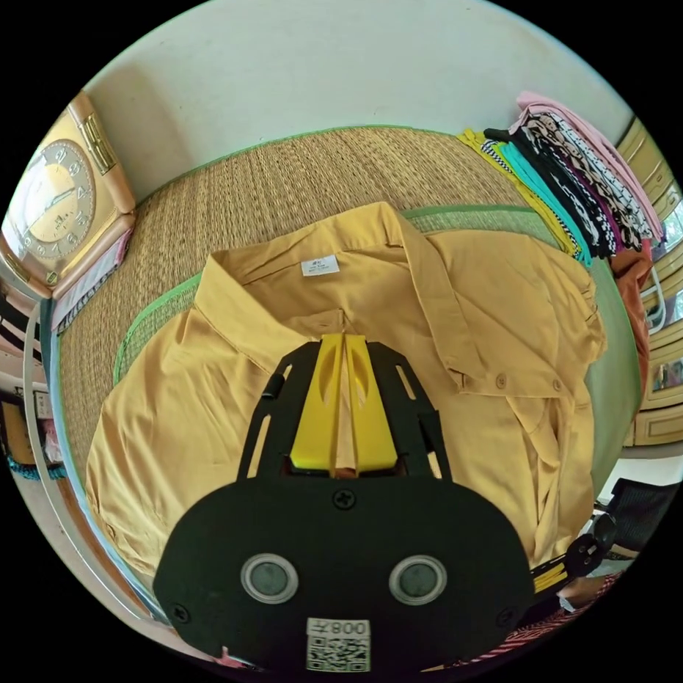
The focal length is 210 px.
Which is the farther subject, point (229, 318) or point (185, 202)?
point (185, 202)

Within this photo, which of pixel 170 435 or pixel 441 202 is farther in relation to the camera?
pixel 441 202

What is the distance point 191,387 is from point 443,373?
30.0cm

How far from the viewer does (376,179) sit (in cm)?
28.1

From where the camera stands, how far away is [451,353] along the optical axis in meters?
0.21

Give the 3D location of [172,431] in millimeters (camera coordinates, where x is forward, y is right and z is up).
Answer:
(195, -216, -114)

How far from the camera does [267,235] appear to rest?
9.85 inches

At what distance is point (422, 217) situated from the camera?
27.0 cm

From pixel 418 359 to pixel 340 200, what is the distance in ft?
0.82

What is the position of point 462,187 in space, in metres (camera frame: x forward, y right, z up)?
(0.298, 0.238, 0.307)

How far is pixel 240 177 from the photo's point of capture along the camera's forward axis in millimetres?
273

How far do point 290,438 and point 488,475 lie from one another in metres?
0.29

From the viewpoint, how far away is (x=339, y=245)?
0.774 feet

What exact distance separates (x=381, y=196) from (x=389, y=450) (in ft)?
1.11

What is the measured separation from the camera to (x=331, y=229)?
0.23 m

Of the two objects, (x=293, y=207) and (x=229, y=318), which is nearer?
(x=229, y=318)

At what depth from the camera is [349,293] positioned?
0.23 meters

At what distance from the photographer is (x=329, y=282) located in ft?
0.76

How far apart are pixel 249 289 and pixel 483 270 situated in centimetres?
31.9

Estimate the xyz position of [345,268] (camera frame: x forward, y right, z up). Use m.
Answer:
(0.234, 0.004, 0.086)

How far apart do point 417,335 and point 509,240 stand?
26.1 cm
